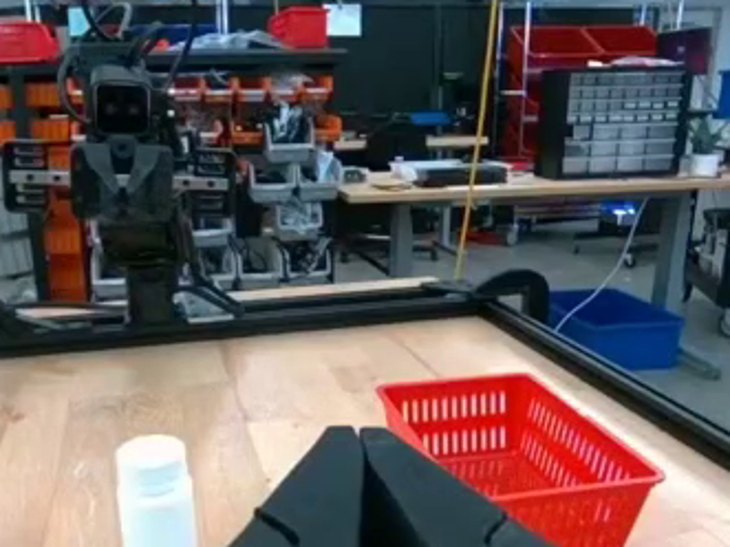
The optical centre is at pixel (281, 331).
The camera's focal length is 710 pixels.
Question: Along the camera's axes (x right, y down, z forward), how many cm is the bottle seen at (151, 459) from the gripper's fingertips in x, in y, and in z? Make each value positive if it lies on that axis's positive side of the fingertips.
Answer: -7.9, 4.7, 25.8

